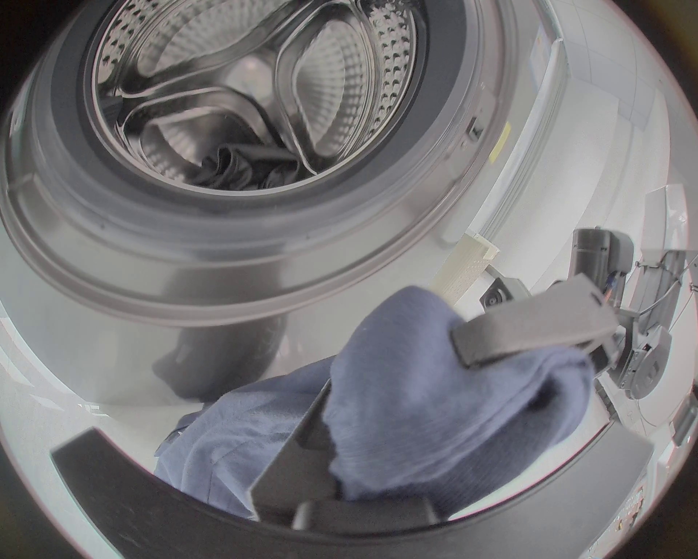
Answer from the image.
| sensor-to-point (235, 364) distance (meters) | 0.20 |
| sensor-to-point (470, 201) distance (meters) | 0.20 |
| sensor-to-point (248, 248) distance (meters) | 0.12 |
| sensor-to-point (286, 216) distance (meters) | 0.12 |
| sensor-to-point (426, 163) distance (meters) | 0.14 |
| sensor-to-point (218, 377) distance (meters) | 0.20 |
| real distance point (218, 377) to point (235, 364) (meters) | 0.04 |
